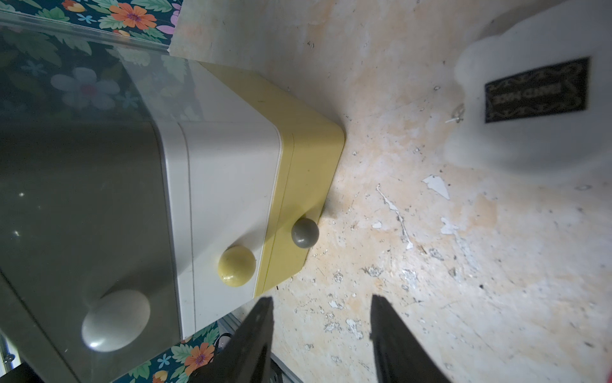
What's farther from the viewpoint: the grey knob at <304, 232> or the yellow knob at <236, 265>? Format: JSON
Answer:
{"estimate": "grey knob"}
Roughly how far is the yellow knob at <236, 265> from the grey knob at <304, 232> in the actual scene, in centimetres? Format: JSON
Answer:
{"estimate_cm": 6.9}
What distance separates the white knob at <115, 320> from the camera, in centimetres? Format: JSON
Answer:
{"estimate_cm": 12.0}
